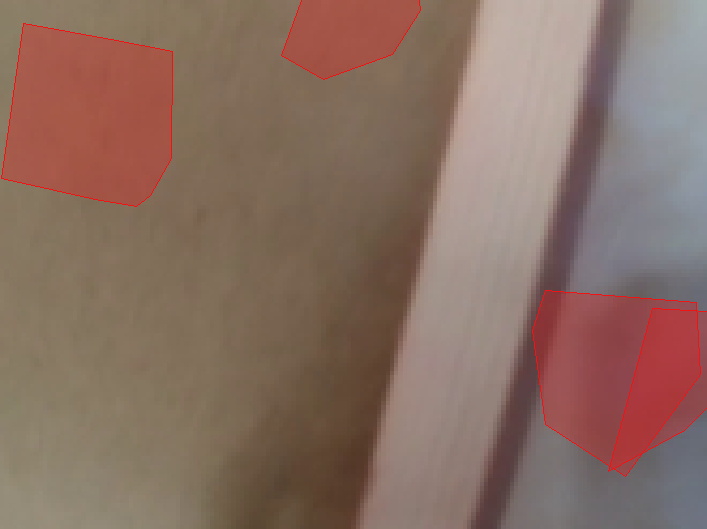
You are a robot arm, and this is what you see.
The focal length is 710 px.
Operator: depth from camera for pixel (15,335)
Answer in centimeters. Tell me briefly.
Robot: Close to 12.9 centimetres.
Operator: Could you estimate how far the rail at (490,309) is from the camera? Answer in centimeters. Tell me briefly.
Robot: 9.6 centimetres.
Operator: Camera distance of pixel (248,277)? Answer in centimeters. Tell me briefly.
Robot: Around 11.7 centimetres.
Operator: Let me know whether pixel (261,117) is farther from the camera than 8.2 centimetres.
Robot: Yes
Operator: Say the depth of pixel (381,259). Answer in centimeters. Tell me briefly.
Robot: It's roughly 11.2 centimetres from the lens.
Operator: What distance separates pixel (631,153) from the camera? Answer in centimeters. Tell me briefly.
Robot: Its depth is about 10.5 centimetres.
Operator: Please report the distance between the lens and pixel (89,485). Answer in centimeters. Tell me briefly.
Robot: Depth: 12.6 centimetres.
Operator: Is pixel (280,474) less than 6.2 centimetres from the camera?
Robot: No
